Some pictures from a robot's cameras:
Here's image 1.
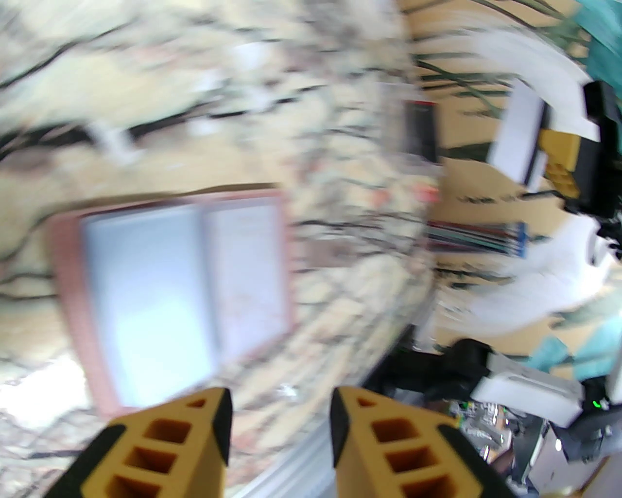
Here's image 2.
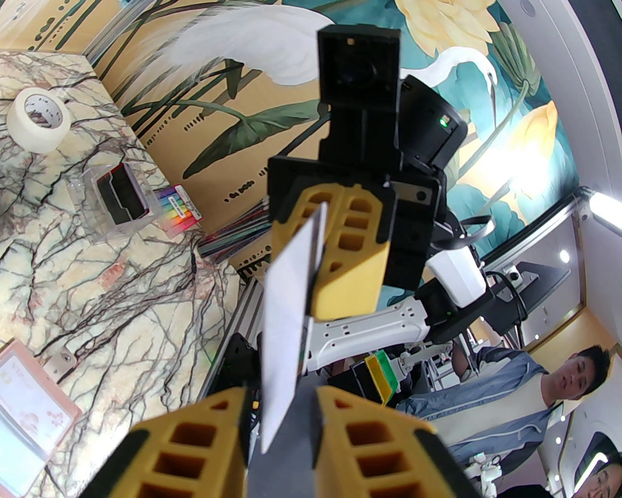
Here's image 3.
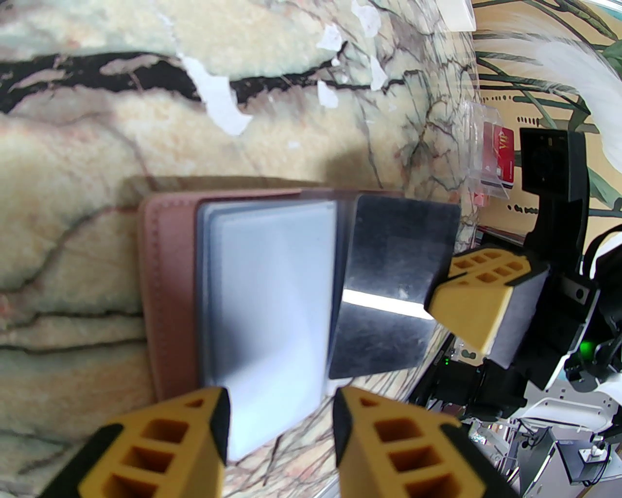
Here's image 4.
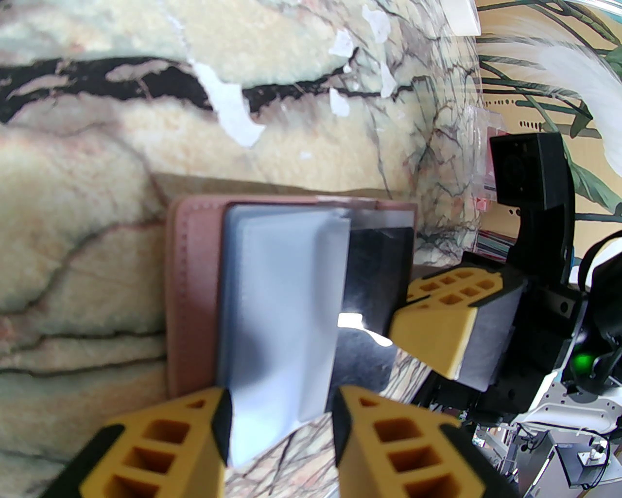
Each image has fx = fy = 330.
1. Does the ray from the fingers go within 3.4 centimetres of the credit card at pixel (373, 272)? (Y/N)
N.
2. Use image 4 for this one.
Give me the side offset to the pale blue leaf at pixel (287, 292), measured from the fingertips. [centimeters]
I'd say 0.8 centimetres right.
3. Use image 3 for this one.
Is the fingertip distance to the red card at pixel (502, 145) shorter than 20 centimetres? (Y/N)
N.
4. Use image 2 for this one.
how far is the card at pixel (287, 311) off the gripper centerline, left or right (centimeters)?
Approximately 0.7 centimetres right.
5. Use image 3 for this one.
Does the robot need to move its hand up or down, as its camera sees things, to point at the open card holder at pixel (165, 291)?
Up, in the image.
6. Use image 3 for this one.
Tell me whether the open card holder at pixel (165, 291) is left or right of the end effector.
Going by the photo, left.
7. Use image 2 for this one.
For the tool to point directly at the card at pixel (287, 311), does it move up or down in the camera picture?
Up, in the camera frame.
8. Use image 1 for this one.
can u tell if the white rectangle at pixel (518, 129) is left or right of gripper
Pretty sure it's right.
